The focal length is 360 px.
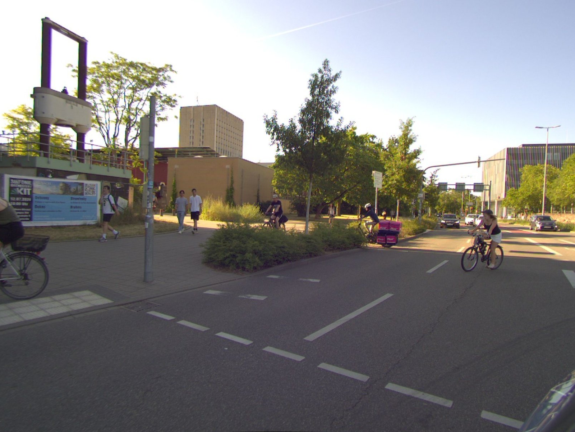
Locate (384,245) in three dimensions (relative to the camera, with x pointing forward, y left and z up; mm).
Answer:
(15663, -4193, -1222)

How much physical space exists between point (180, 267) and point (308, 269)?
3062 mm

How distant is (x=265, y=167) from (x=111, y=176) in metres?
27.5

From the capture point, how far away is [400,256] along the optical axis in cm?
1203

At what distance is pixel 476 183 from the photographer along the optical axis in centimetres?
7204

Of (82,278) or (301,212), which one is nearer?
(82,278)

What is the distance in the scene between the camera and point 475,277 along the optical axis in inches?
331

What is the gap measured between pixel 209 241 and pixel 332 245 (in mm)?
4692

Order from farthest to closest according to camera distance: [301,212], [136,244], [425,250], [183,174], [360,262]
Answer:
[301,212] > [183,174] > [425,250] > [136,244] > [360,262]

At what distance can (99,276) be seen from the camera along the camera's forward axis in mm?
6894

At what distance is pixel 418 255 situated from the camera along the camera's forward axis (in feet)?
40.9

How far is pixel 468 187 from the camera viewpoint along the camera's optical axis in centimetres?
7216

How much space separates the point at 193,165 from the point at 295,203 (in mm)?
12336

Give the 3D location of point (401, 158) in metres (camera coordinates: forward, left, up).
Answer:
(21.87, -6.92, 3.34)

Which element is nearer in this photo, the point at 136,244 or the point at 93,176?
the point at 136,244

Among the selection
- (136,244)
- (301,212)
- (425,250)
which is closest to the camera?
(136,244)

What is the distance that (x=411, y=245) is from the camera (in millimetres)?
15970

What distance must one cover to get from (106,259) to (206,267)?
2514 mm

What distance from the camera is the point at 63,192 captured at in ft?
44.2

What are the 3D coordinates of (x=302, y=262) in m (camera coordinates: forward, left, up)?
(9.85, -0.41, -1.25)

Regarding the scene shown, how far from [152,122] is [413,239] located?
15872mm

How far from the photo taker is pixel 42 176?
12.8 m

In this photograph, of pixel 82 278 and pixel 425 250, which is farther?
pixel 425 250
